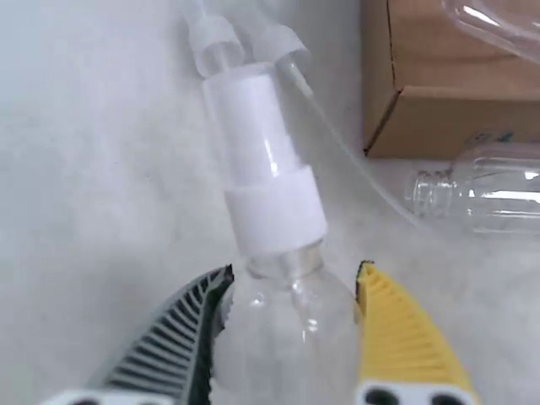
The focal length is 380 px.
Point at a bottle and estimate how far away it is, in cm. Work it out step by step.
Position in the image: (488, 191)
Endpoints: (472, 230), (474, 147)
Size in pixels = sqrt((474 - 472)^2 + (230 - 147)^2) = 83 px
Actual size: about 3.7 cm
Depth = focal length * actual size / size in pixels = 380 * 3.7 / 83 = 16.9 cm
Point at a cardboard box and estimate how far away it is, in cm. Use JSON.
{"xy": [445, 92], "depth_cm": 13.5}
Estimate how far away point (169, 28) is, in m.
0.205
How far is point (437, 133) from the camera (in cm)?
15.9
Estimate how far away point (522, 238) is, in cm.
16.8
